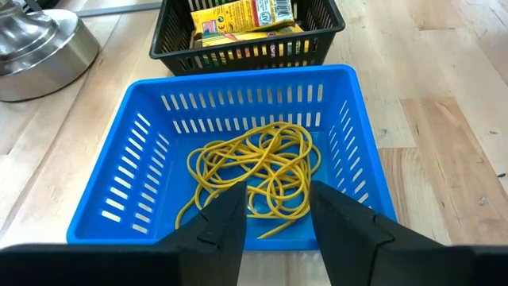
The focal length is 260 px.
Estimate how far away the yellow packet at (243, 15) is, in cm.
24.1
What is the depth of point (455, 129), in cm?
19.5
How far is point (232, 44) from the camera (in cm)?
20.3
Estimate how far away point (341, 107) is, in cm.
16.9
